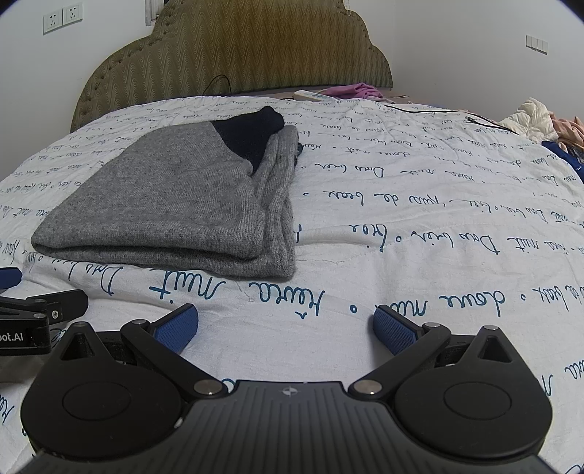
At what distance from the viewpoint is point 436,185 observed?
0.263m

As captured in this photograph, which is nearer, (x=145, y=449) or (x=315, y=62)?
(x=145, y=449)

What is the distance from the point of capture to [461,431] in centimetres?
3.8

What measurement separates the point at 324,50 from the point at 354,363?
1.726 m

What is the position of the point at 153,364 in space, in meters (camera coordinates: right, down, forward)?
(-0.037, 0.032, 0.062)

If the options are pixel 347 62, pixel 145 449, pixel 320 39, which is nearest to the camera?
pixel 145 449

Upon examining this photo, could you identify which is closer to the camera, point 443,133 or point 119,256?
point 119,256

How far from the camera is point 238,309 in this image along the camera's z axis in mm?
140

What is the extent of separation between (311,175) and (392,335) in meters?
0.196

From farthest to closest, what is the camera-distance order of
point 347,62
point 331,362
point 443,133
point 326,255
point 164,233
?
point 347,62 > point 443,133 > point 326,255 > point 164,233 > point 331,362

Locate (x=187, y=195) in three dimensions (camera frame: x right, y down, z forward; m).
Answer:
(-0.079, -0.039, 0.195)

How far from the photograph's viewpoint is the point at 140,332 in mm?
75

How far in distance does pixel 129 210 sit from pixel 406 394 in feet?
0.679

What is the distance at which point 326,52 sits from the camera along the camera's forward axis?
1.331 metres

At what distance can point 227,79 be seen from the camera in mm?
1052

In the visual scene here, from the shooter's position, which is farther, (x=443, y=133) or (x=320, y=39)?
(x=320, y=39)

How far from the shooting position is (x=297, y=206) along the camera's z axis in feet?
0.723

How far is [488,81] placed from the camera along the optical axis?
1301mm

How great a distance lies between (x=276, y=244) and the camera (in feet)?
0.499

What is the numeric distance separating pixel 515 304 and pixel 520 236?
10.5cm

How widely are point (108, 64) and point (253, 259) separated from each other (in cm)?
110.7

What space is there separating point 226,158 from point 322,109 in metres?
0.404

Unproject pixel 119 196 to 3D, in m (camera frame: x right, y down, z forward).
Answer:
(-0.145, -0.042, 0.193)
